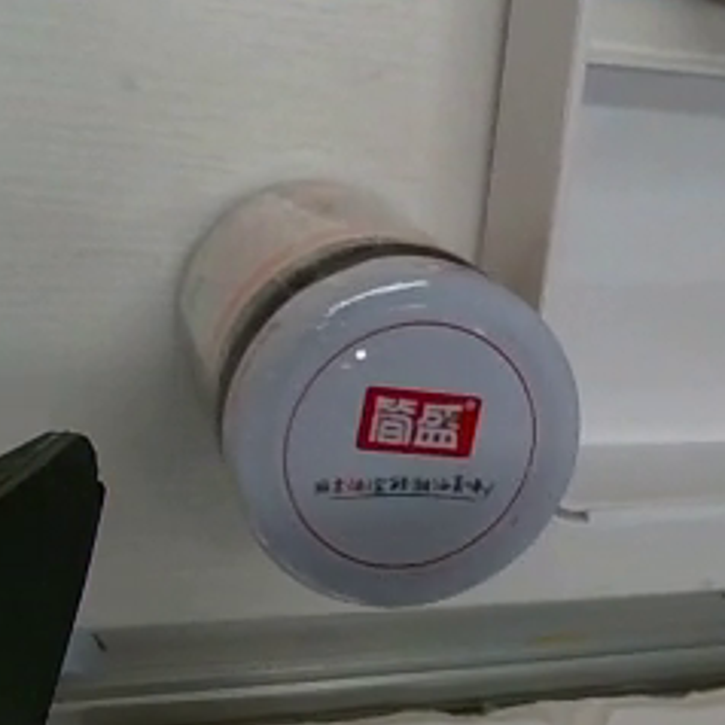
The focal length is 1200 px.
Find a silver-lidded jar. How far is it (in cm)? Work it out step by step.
Position in the image: (397, 427)
Endpoints: (223, 445), (541, 322)
Apparent size = √((541 − 223)² + (445 − 322)²) = 341 px
Real size ≈ 5.7 cm
Depth = focal length × real size / apparent size = 1200 × 5.7 / 341 = 20.1 cm
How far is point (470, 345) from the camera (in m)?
0.20
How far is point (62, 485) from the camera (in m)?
0.14
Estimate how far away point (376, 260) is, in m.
0.20
